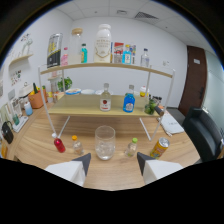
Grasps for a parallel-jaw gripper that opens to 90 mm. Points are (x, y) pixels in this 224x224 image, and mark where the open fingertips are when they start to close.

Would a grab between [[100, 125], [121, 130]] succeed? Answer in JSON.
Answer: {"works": false, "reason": "misses"}

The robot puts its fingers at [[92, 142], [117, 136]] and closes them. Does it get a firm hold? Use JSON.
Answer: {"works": true}

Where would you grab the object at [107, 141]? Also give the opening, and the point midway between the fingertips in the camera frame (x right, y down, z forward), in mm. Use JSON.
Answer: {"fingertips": [[92, 138], [118, 139]], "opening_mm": 83, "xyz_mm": [-22, 86, 273]}

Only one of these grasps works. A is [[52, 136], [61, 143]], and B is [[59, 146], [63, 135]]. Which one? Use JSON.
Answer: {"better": "A", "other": "slips"}

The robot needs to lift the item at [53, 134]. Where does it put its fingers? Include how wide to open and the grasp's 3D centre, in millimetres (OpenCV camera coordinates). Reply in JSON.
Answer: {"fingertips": [[52, 142], [60, 137]], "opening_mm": 42, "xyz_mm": [-222, 110, 285]}

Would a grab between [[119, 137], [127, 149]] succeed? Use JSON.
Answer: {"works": false, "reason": "misses"}

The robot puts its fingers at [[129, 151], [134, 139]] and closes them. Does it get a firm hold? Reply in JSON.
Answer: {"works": true}

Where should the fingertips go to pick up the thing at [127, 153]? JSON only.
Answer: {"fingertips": [[127, 140], [136, 152]]}

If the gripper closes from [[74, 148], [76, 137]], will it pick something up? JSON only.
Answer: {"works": true}

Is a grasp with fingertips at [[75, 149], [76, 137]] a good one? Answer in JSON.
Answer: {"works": true}

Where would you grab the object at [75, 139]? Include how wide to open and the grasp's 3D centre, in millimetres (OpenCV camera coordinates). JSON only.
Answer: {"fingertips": [[73, 148], [78, 137]], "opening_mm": 54, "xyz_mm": [-133, 113, 293]}

